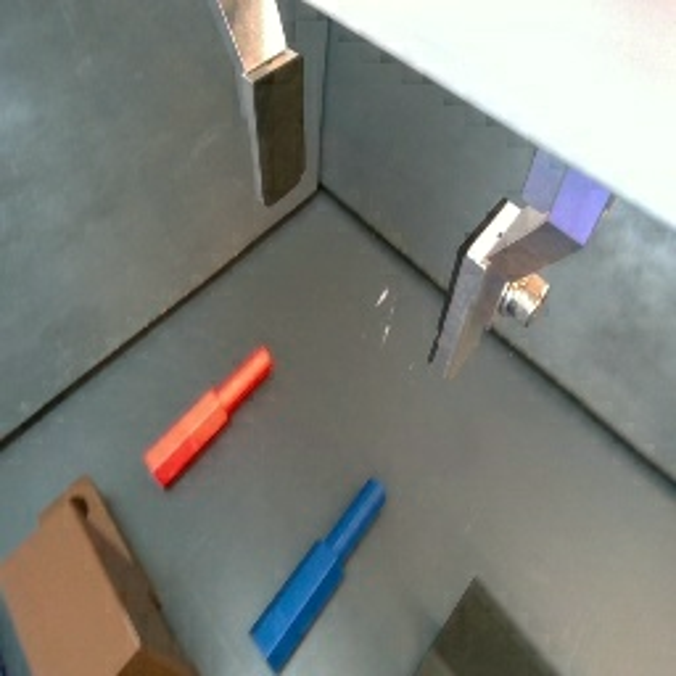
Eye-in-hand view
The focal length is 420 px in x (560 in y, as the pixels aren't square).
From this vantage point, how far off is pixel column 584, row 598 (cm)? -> Depth: 24.4 cm.
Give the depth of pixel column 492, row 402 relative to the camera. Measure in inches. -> The camera is 12.2 in from pixel column 492, row 402.
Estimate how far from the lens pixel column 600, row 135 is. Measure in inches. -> 2.4 in, roughly.
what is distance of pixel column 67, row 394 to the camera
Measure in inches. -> About 12.4 in from the camera.
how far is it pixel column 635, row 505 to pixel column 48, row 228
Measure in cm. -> That's roughly 43.4 cm.
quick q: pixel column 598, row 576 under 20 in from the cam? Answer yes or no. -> yes
